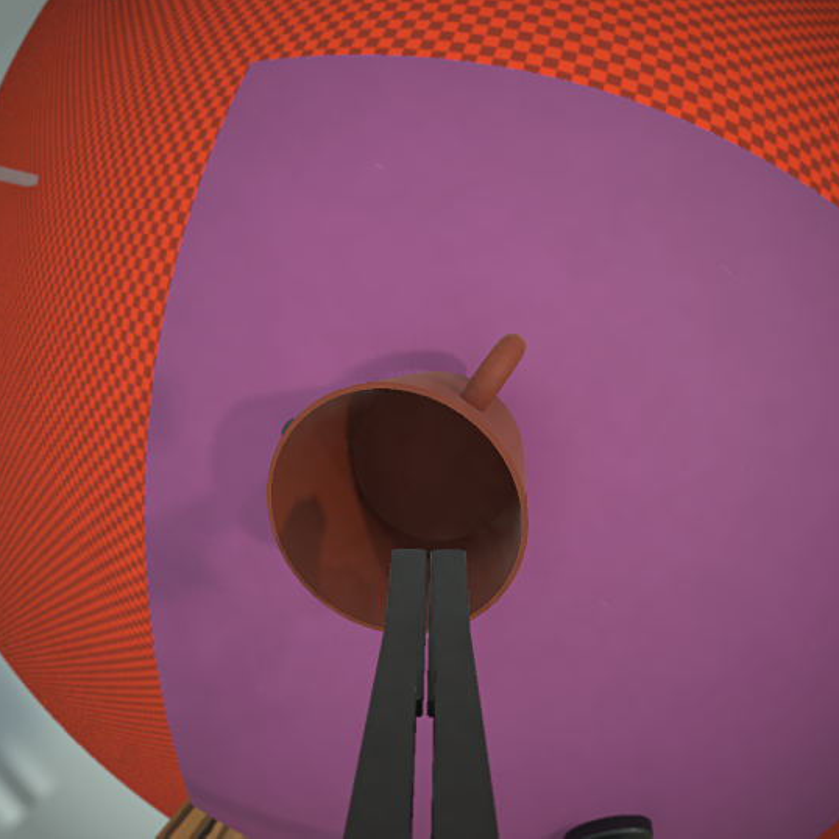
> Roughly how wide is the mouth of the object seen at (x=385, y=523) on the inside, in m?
0.085 metres
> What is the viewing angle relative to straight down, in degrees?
16°
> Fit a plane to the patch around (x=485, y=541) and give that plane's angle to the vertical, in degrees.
0°
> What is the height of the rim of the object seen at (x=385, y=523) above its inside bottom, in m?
0.079 metres
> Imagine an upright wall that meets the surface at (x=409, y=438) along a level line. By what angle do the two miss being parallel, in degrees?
90°
